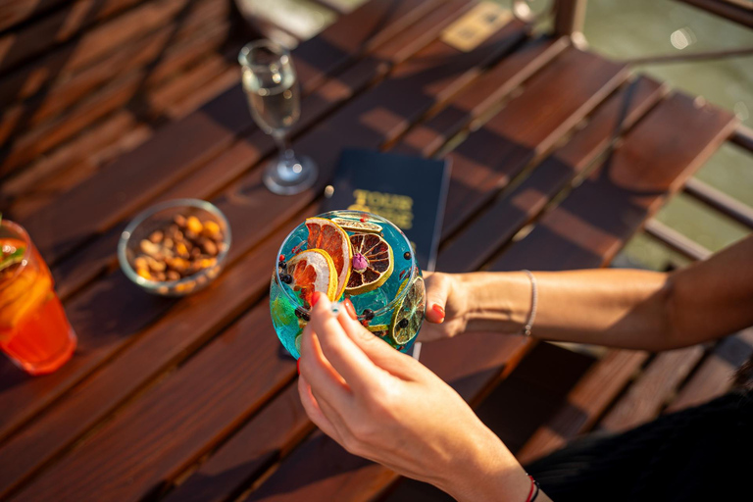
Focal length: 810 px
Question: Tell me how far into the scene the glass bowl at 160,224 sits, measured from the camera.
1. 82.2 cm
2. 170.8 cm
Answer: 1.

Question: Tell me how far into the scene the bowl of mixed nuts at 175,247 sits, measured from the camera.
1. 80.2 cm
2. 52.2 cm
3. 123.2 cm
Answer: 1.

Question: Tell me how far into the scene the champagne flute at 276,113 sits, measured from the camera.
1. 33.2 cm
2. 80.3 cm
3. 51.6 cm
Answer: 2.

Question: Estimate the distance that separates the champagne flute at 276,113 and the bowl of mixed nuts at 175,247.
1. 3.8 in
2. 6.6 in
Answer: 2.

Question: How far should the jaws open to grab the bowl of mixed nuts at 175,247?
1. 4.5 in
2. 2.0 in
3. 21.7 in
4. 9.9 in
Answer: 1.

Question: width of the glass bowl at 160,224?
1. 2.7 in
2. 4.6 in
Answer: 2.

